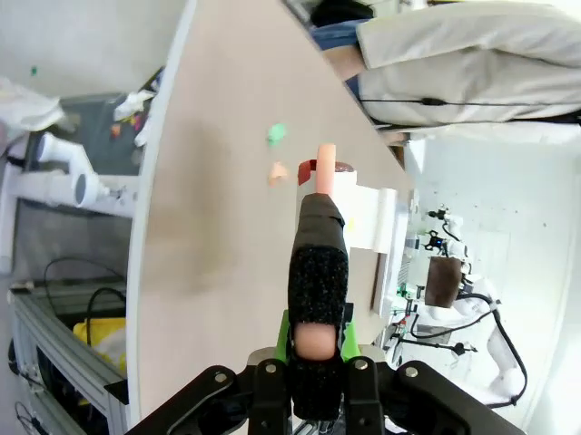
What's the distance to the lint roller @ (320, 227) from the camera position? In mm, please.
~111 millimetres
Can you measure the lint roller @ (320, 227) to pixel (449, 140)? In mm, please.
~4403 millimetres
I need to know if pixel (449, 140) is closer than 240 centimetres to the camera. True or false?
false
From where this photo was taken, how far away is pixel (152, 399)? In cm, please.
~23.2 centimetres
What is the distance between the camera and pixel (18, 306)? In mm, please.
~627 millimetres
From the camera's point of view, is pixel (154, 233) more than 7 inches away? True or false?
true
